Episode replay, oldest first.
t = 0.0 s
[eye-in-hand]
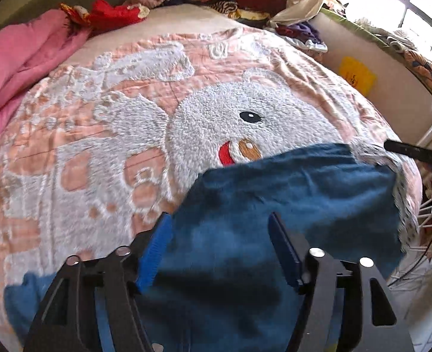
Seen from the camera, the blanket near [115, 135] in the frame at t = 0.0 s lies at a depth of 203 millimetres.
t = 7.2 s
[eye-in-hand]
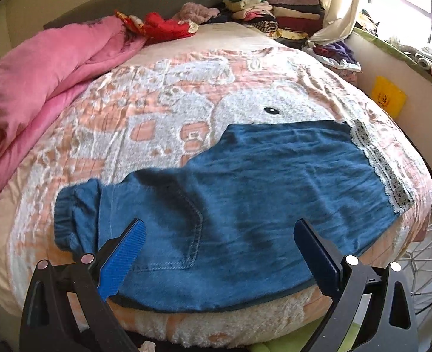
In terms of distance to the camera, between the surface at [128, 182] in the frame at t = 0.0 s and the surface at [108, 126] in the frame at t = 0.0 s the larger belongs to the surface at [108, 126] in the frame at t = 0.0 s.
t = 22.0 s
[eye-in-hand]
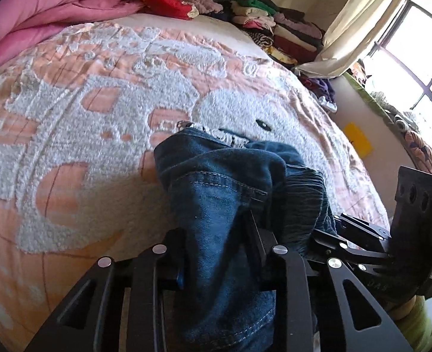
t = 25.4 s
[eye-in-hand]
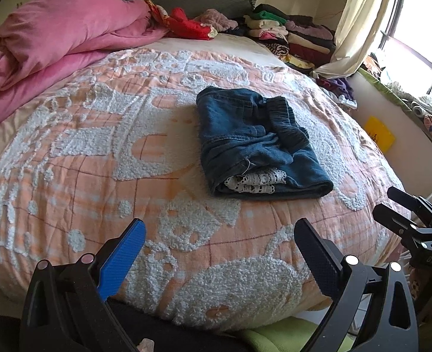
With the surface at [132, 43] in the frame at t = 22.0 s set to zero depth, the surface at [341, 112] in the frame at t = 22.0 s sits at 1052 millimetres.
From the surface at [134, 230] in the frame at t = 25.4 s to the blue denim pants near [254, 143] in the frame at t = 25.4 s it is 150 millimetres.
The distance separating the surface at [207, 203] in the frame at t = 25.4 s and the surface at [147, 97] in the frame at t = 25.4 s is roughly 235 millimetres.
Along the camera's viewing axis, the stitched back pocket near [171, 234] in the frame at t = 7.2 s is 188 millimetres out.
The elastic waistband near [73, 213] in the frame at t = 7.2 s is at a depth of 147 millimetres.
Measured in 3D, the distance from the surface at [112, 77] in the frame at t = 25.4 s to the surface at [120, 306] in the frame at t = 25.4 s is 431 millimetres.
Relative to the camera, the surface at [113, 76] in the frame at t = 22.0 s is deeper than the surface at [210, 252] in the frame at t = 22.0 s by 117 millimetres.
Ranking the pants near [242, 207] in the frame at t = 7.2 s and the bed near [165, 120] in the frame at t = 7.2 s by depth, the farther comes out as the bed.
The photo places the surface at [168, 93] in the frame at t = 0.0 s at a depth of 255 millimetres.
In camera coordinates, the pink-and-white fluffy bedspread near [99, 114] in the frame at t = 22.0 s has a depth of 163 millimetres.
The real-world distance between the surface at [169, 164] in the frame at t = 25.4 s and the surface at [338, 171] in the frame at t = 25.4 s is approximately 289 millimetres.
